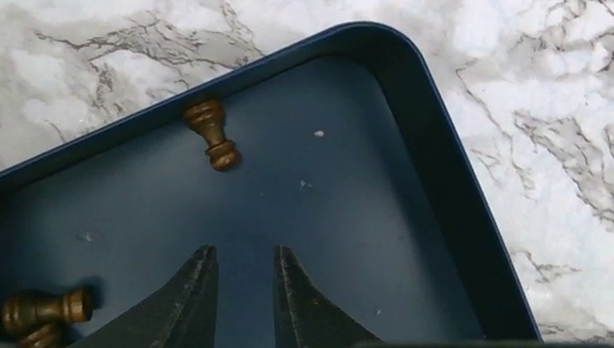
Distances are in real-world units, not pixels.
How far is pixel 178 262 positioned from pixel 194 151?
0.047 meters

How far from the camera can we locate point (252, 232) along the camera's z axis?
21.5cm

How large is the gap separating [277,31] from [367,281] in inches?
4.43

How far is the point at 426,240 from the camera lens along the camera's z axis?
224 millimetres

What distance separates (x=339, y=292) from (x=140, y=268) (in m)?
0.085

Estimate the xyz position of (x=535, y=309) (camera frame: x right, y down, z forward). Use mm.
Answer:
(100, 60, 232)

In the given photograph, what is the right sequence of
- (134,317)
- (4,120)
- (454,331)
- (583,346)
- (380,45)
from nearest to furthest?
(583,346) → (134,317) → (380,45) → (4,120) → (454,331)

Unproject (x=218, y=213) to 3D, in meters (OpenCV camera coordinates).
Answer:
(-0.037, 0.017, 0.213)

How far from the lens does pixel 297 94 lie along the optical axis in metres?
0.216

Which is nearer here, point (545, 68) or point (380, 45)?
point (380, 45)

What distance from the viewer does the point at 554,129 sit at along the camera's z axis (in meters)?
0.233

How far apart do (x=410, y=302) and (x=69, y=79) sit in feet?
0.564

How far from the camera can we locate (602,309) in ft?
0.774

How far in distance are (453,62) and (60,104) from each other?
0.547 feet

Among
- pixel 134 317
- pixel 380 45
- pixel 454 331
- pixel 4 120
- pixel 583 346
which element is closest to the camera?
pixel 583 346

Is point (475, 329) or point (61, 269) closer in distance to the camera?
point (61, 269)

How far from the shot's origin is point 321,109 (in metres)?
0.217

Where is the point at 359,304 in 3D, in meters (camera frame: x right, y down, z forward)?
(0.022, 0.056, 0.221)

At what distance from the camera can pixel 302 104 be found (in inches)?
8.52

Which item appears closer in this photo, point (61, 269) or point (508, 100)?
point (61, 269)

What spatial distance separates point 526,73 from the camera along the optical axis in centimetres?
23.1

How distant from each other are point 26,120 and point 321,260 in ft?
0.446

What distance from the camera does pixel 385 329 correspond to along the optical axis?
22.3 centimetres
